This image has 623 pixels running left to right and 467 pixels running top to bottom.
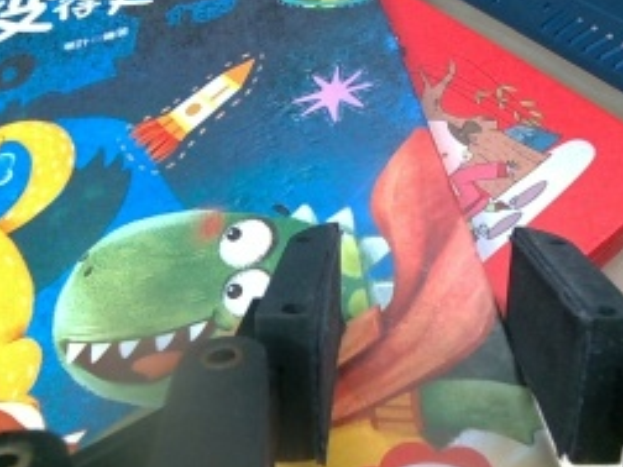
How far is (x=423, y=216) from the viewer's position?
0.109m

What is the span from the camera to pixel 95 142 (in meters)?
0.157

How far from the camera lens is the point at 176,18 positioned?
7.32 inches

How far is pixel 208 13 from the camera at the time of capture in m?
0.184

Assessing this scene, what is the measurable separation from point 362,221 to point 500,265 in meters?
0.030

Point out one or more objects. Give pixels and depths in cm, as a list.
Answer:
- red book (597, 174): 13.0 cm
- blue picture book (102, 189): 14.0 cm

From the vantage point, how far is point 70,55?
187mm

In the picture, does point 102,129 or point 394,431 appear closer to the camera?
point 394,431

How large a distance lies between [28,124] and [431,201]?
128 millimetres

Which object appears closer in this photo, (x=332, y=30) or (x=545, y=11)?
(x=332, y=30)

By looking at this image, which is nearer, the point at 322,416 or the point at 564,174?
the point at 322,416

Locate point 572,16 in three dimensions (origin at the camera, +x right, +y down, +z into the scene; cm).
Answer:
(9.4, -7.8, 18.3)

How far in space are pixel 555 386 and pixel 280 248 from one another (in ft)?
0.192

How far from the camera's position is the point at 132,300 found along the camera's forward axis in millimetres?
111

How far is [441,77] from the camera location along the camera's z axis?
0.160m

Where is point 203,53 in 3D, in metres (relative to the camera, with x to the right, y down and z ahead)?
(-0.033, -0.056, 0.173)

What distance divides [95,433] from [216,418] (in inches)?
1.92

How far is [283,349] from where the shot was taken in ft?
0.235
